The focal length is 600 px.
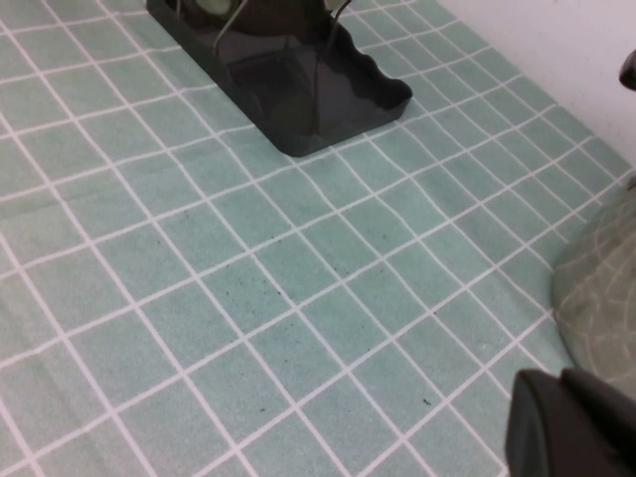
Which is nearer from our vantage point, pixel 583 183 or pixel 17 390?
pixel 17 390

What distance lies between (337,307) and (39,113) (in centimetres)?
23.8

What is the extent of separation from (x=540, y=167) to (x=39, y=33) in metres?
0.434

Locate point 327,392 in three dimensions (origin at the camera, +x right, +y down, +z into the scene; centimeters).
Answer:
(0.6, 8.0, 34.4)

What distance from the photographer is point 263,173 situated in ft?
1.438

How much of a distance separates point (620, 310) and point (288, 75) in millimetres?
330

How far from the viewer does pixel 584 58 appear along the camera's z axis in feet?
2.023

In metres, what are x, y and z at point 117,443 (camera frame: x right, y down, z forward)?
(-0.095, 0.093, 0.292)

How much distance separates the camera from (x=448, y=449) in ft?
1.131

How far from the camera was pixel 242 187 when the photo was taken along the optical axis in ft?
1.389

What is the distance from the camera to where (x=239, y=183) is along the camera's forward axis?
42.4cm

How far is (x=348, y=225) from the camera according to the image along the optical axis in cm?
43.3

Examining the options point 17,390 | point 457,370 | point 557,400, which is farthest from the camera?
point 457,370

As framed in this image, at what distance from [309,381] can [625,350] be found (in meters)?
0.198

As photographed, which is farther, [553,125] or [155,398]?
[553,125]

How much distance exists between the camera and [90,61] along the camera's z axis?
1.493ft

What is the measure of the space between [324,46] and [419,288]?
11.22 inches

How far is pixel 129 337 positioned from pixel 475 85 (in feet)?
1.458

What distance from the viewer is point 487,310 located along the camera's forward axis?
0.422m

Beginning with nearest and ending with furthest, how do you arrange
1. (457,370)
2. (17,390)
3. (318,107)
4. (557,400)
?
(557,400) < (17,390) < (457,370) < (318,107)

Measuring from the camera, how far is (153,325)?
1.102ft

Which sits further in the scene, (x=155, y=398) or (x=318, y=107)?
(x=318, y=107)

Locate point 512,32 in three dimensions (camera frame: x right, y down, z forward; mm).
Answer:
(214, -239, 663)
